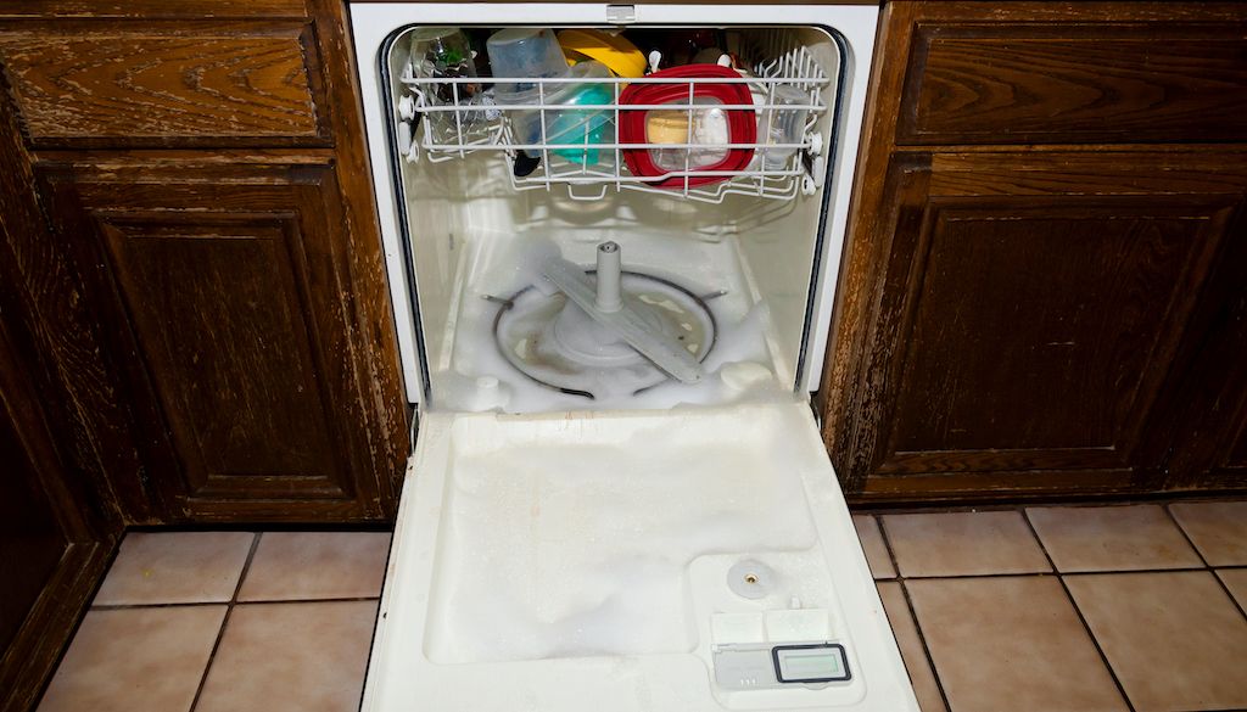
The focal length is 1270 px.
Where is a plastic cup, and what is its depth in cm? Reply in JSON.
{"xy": [524, 56], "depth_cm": 157.2}
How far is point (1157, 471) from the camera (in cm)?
177.4
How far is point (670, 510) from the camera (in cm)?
152.7
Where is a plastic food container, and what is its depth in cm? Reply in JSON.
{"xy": [688, 125], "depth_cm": 148.4}
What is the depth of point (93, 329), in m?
1.528
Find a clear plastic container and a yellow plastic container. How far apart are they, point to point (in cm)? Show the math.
Clear plastic container: at (447, 65), depth ≈ 162.2 cm
Yellow plastic container: at (604, 51), depth ≈ 160.6 cm
Offset across the image ≈ 20.2 cm
Depth offset = 162.2 - 160.6 = 1.6 cm
Straight-line distance = √(offset across the image² + depth offset²) = √(20.2² + 1.6²) = 20.3 cm
